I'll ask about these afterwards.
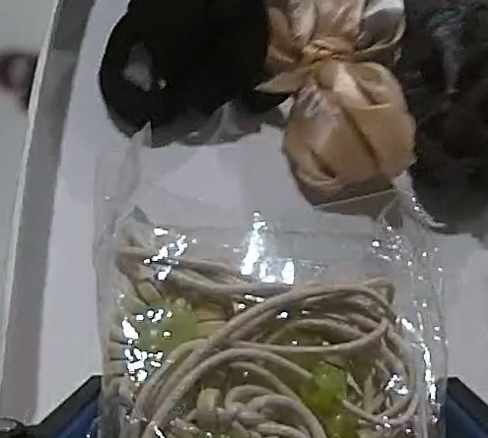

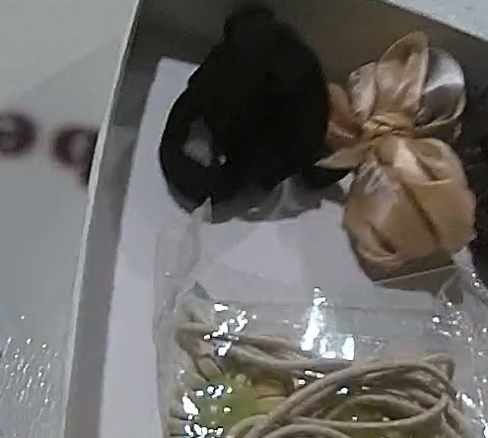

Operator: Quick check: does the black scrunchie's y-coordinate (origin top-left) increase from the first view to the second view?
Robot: Yes
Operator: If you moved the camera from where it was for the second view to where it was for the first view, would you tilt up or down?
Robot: Down
